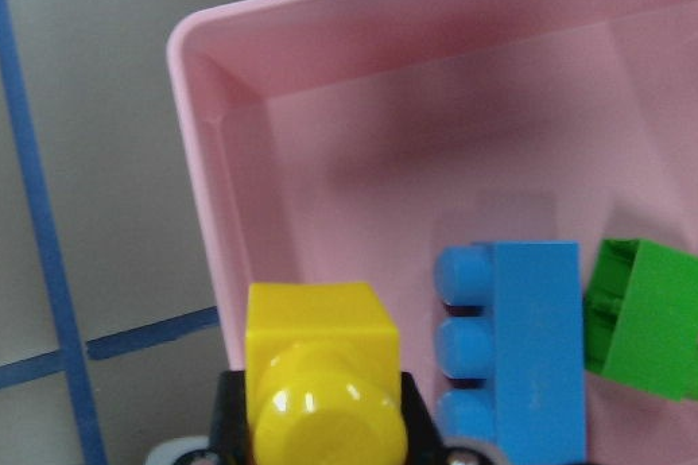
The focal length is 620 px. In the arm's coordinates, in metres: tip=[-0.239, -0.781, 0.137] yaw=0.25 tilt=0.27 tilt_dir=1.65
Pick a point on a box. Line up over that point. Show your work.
Box: pixel (503, 93)
Where the gripper would land: (290, 343)
Error right in the image ≈ 0.109 m
Error up in the image ≈ 0.120 m
Image right, in the arm's axes = (cos(yaw), sin(yaw)) = (cos(0.25), sin(0.25)) = (0.969, 0.247)
Image up, in the arm's axes = (-sin(yaw), cos(yaw)) = (-0.247, 0.969)
Move = error right * image right + error up * image up = 0.109 * (0.969, 0.247) + 0.120 * (-0.247, 0.969) = (0.076, 0.143) m
Goal = tip + move = (-0.239, -0.781) + (0.076, 0.143) = (-0.163, -0.638) m
Distance to move = sqrt(0.076^2 + 0.143^2) = 0.162 m
Lined up before moving (within 0.02 m)? 0.162 >= 0.02, so no
